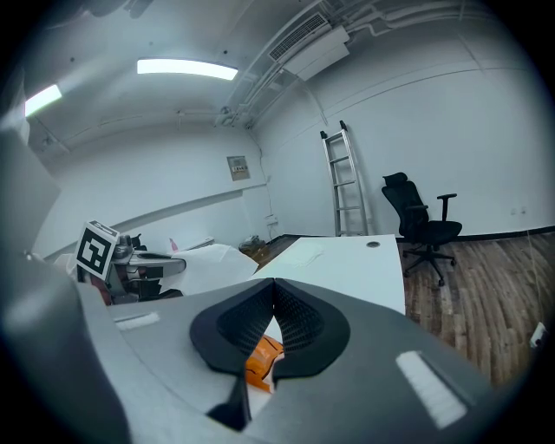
Prompt: is the spot at [253, 133] nearer to camera compared to the spot at [323, 114]
Return a boolean.
Response: False

Prompt: I'd like the distance from the camera to the spot at [266, 223]. No need to be exact.
Response: Roughly 9 feet.

Prompt: Please identify which of the spot at [386, 247] and the spot at [371, 156] is nearest the camera.
Response: The spot at [386, 247].

Prompt: From where this photo was taken, how far away is the spot at [386, 279]? No need to be exact.
Response: Roughly 1 foot.

